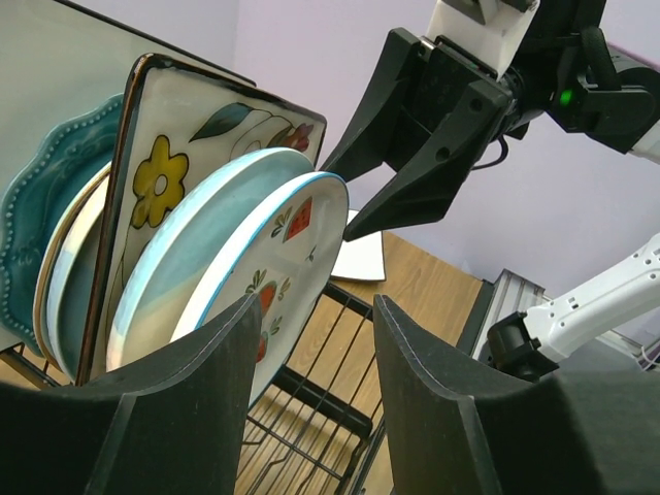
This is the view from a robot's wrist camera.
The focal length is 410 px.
**Question:** Is 26 inches more than the distance from the fingertips to the green light at (564,98)?
(A) Yes
(B) No
**Answer:** A

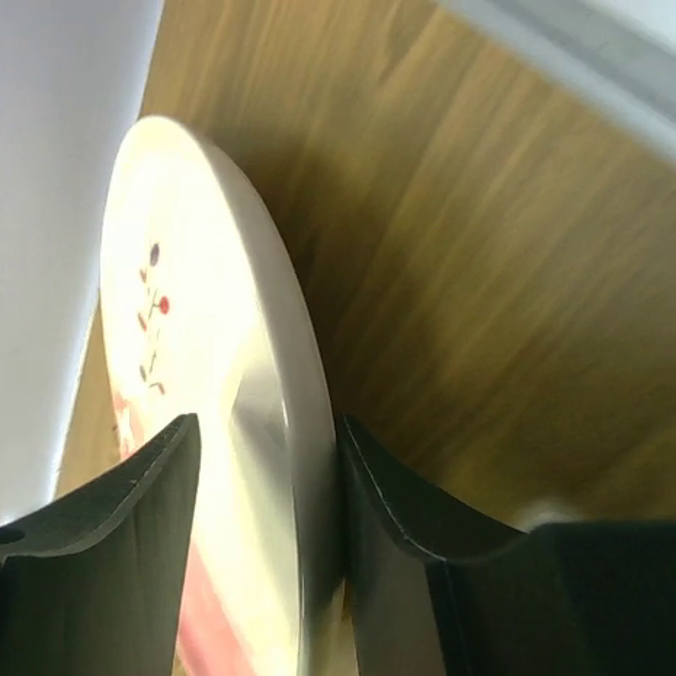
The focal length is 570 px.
**Question:** Is 4 inches more than the distance from the fingertips to the pink-and-cream plate at (189,320)?
(A) No
(B) Yes
**Answer:** B

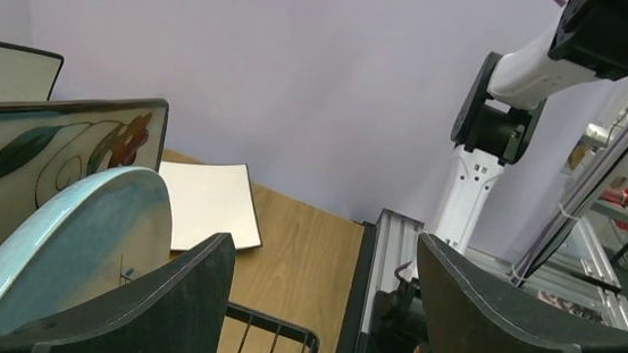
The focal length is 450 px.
**Question:** Is 8 inches more than the distance from the fingertips to the mint plate at (74,238)?
(A) No
(B) Yes
**Answer:** B

